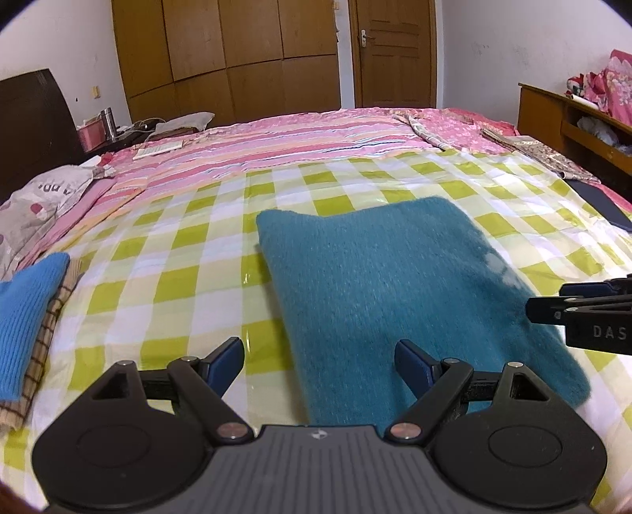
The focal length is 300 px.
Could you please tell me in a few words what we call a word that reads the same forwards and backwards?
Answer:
A palindrome
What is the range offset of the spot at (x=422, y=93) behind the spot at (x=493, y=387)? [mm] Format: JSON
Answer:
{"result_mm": 2448}
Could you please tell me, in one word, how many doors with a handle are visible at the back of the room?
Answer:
One
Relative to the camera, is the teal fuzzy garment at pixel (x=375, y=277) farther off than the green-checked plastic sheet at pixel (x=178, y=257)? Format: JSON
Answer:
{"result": false}
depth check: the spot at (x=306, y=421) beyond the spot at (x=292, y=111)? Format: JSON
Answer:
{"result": false}
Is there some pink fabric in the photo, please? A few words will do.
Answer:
Yes, there is.
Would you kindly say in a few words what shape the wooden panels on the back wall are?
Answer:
Rectangular
